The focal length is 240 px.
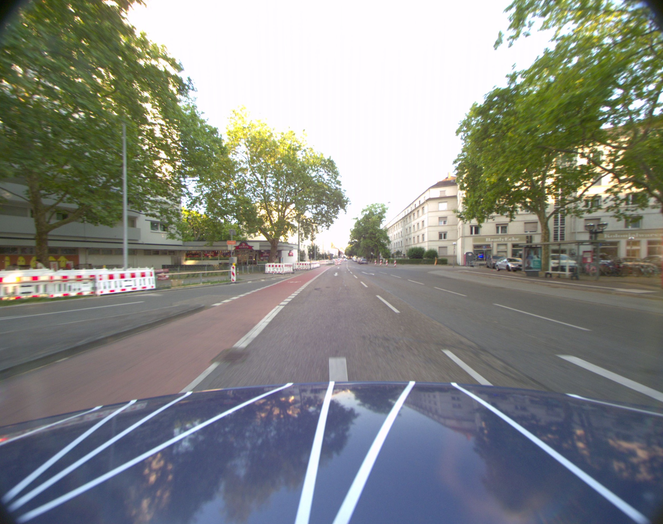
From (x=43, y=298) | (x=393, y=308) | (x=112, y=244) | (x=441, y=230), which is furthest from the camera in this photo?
(x=441, y=230)

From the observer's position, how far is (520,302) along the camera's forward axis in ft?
29.3

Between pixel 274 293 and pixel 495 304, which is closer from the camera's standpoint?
pixel 495 304

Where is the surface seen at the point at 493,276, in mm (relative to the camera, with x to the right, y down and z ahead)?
(13019, 1157, 19065)

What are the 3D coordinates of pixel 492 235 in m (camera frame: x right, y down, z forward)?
(25.12, -4.16, 36.83)

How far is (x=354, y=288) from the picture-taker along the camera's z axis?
1263cm

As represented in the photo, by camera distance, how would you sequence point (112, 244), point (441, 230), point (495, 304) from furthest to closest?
point (441, 230) → point (112, 244) → point (495, 304)

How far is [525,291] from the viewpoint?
40.0 feet

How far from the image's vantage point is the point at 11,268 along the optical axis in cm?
1754

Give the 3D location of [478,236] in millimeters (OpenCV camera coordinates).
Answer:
(23374, -3972, 37644)

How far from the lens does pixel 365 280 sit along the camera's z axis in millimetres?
16475

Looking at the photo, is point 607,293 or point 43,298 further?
point 607,293

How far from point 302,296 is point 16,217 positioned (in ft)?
91.1

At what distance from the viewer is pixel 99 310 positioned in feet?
26.3

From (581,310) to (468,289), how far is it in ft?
16.5

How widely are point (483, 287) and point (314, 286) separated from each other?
1009cm

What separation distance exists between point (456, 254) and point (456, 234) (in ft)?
12.9

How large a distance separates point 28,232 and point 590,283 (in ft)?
139

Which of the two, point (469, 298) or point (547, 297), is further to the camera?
point (547, 297)

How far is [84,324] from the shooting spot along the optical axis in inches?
244

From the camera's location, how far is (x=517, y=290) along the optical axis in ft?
41.7

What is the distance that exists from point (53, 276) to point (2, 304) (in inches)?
166

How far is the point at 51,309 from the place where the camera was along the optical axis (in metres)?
8.52
